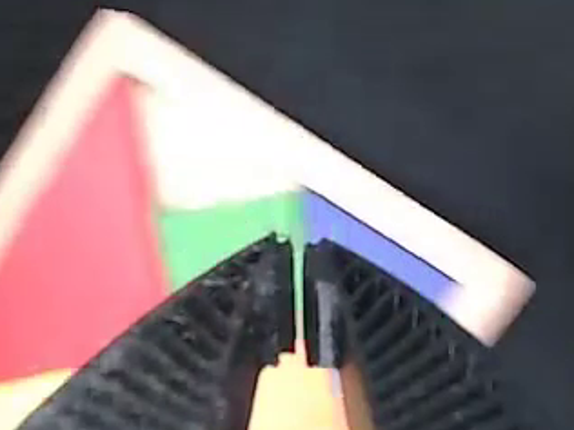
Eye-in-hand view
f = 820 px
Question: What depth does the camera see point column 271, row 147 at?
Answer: 0.203 metres

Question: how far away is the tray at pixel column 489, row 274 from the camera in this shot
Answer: 0.203 metres

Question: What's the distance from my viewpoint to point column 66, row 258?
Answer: 0.212 metres

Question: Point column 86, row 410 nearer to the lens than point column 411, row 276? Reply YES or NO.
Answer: YES

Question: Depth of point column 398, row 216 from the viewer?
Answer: 0.202 metres

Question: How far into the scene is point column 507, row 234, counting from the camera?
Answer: 0.203 metres

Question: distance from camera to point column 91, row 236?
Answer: 0.210 metres

